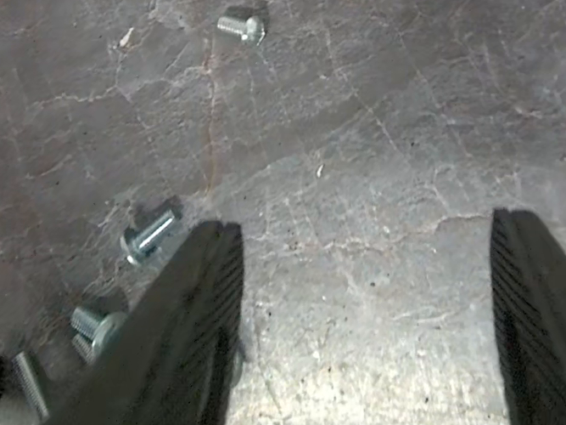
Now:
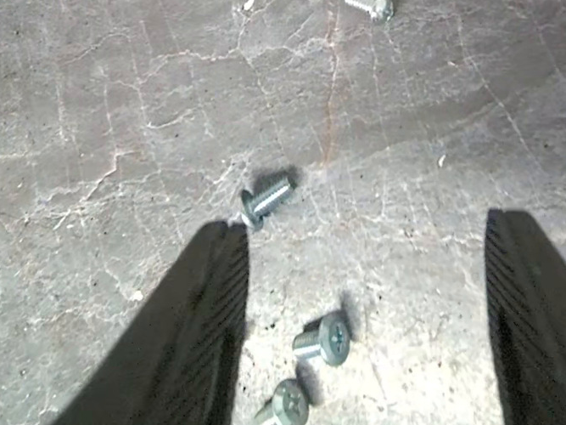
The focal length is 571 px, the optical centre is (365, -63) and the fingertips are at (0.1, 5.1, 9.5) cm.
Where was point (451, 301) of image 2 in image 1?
[336, 306]
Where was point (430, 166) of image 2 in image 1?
[309, 178]
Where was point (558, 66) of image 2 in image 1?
[419, 68]
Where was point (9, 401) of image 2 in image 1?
out of view
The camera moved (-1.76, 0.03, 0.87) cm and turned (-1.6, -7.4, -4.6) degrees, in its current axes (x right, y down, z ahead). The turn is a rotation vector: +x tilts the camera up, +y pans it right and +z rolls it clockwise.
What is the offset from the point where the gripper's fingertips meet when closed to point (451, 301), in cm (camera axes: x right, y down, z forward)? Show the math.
In image 1: (336, 306)
Lens distortion: small
With the camera's turn undone = (336, 306) rotated by (1.6, 7.4, 4.6) degrees = (381, 283)
Disparity in x = 381 − 451 = -70 px
Pixels from centre = 381 − 365 = 16 px
Depth = (focal length × move right − pixels from centre × move ahead) ÷ disparity = (571 × (-1.76) − 16 × 0.87) ÷ (-70) = (-1004.96 − 13.92) ÷ (-70) = -1018.88 ÷ (-70) = 14.6 cm
Right of the camera ≈ 2.2 cm
Down from the camera ≈ 8.7 cm
Offset = (right, down, depth) − fingertips = (2.2, 8.7, 14.6) − (0.1, 5.1, 9.5) = (2.1, 3.6, 5.1) cm
Between the fingers? no
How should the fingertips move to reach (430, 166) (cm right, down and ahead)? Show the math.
In image 1: (309, 178)
Lens distortion: small
With the camera's turn undone = (309, 178) rotated by (1.6, 7.4, 4.6) degrees = (365, 156)
Disparity in x = 365 − 430 = -65 px
Pixels from centre = 365 − 365 = 0 px
Depth = (focal length × move right − pixels from centre × move ahead) ÷ disparity = (571 × (-1.76) − 0 × 0.87) ÷ (-65) = (-1004.96 − 0) ÷ (-65) = -1004.96 ÷ (-65) = 15.5 cm
Right of the camera ≈ 1.8 cm
Down from the camera ≈ 5.7 cm
Offset = (right, down, depth) − fingertips = (1.8, 5.7, 15.5) − (0.1, 5.1, 9.5) = (1.7, 0.6, 6.0) cm
Between the fingers? no
